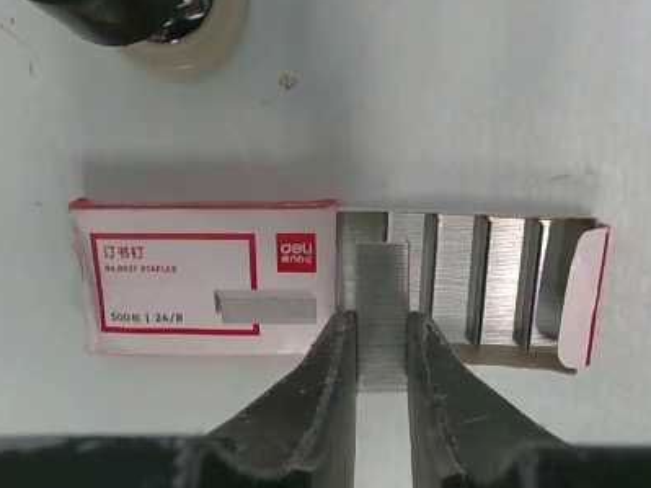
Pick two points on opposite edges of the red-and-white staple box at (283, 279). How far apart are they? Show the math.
Actual size ≈ 13.1 cm
Edge pixels: (84, 272), (601, 292)
Size in pixels = √((601 − 84)² + (292 − 272)²) = 517 px
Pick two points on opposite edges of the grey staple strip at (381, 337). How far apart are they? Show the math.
Actual size ≈ 3.7 cm
Edge pixels: (381, 242), (381, 390)
Size in pixels = 390 − 242 = 148 px
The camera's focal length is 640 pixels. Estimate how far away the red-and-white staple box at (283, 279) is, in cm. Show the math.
Distance from the camera = focal length × actual size ÷ size in pixels = 640 × 13.1 ÷ 517 = 16.2 cm
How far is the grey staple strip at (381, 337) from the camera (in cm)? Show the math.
Distance from the camera = focal length × actual size ÷ size in pixels = 640 × 3.7 ÷ 148 = 16.0 cm
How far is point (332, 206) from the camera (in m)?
0.156
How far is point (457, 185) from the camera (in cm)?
16.3
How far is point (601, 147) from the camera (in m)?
0.161
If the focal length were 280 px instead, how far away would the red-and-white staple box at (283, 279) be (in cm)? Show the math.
Distance from the camera = focal length × actual size ÷ size in pixels = 280 × 13.1 ÷ 517 = 7.1 cm
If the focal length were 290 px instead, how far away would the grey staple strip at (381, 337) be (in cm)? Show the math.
Distance from the camera = focal length × actual size ÷ size in pixels = 290 × 3.7 ÷ 148 = 7.2 cm
